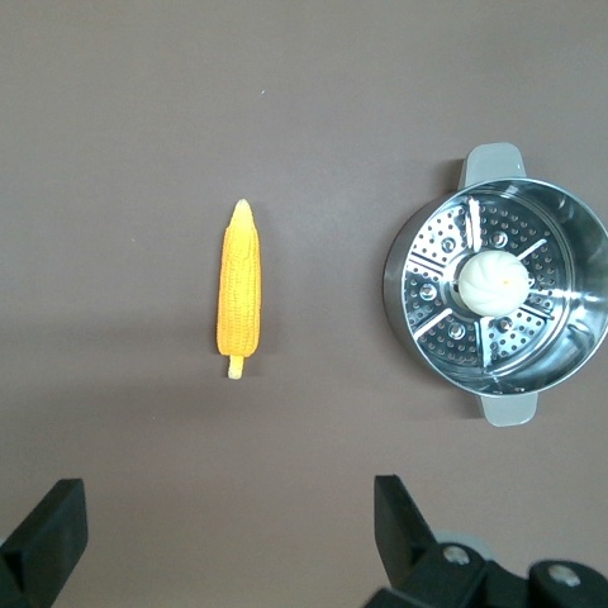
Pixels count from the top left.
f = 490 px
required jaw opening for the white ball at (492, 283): 7.7 cm
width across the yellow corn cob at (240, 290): 4.5 cm
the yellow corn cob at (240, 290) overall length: 20.5 cm
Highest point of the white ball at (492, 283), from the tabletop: 4.2 cm
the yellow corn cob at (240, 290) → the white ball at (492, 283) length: 28.7 cm
